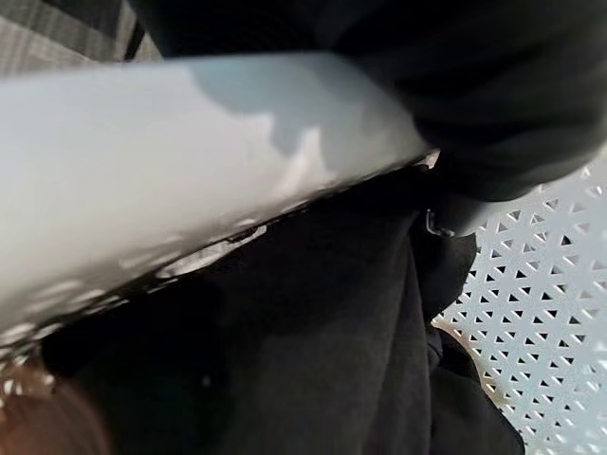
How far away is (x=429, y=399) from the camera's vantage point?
0.094 m

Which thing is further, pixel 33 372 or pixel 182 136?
pixel 33 372

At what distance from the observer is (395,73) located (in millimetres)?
55

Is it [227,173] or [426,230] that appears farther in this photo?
[426,230]

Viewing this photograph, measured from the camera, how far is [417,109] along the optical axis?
0.062 m

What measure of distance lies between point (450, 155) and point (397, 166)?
0.51 inches

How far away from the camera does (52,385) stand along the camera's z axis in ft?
0.221

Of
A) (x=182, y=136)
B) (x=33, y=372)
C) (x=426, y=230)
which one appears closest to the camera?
(x=182, y=136)

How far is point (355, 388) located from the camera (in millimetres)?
77

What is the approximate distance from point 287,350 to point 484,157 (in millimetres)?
66

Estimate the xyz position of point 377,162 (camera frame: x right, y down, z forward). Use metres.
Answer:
(0.016, -0.020, 0.071)

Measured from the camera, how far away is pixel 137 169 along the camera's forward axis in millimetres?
45

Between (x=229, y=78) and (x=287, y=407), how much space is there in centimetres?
7.0

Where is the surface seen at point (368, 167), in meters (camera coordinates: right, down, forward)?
(0.014, -0.018, 0.070)

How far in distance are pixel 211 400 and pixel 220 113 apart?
6.2 centimetres

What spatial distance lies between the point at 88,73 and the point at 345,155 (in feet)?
0.147

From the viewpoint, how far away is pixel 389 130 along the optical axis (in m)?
0.066

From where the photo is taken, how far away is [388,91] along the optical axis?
0.063 meters

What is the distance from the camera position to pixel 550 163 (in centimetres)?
6.5

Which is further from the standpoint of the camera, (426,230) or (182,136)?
(426,230)

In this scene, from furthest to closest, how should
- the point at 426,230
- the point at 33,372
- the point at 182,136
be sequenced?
the point at 426,230, the point at 33,372, the point at 182,136

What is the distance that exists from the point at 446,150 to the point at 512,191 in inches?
0.99

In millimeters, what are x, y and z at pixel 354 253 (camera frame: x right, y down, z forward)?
(13, 3, 86)
